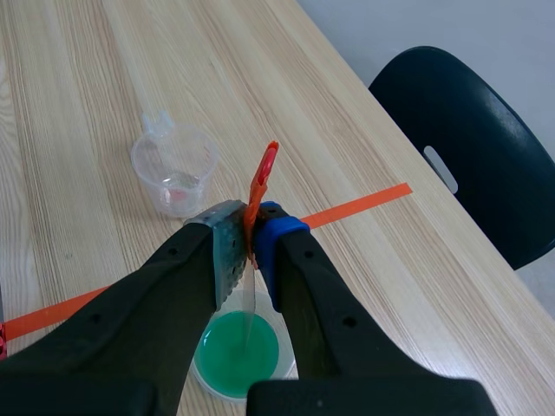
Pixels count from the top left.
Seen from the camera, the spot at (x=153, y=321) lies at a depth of 0.072 m.
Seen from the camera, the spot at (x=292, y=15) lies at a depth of 0.722 m.
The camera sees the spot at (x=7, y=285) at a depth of 0.358 m.
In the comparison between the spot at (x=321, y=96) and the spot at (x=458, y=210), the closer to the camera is the spot at (x=458, y=210).
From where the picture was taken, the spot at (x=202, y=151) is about 0.416 m away.
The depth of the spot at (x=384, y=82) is 0.672 m.
